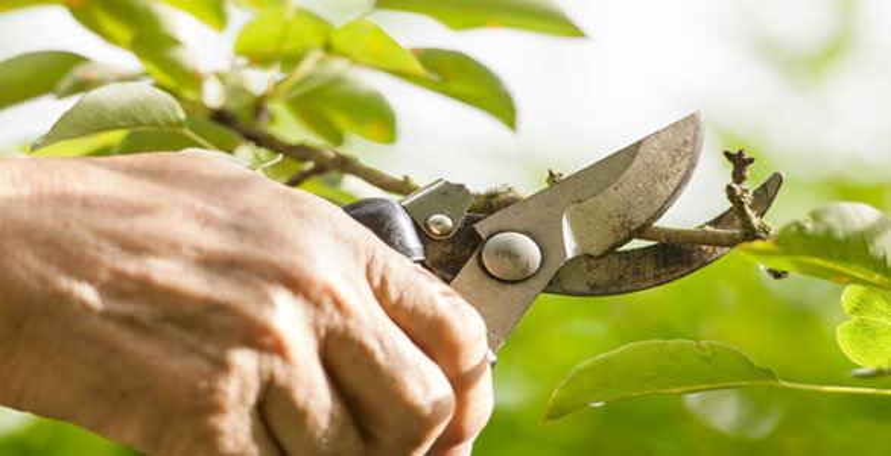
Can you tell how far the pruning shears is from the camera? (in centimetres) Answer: Looking through the camera, the pruning shears are about 64.1 centimetres away.
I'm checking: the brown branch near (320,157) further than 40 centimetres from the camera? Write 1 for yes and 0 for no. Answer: 1
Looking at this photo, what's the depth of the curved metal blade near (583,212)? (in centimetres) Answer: Along the camera's viewing axis, the curved metal blade near (583,212) is 64.1 centimetres out.
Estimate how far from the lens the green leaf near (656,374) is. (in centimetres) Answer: The distance from the camera to the green leaf near (656,374) comes out to 61.4 centimetres.
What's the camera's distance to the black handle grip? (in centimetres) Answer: From the viewpoint of this photo, the black handle grip is 61.1 centimetres away.
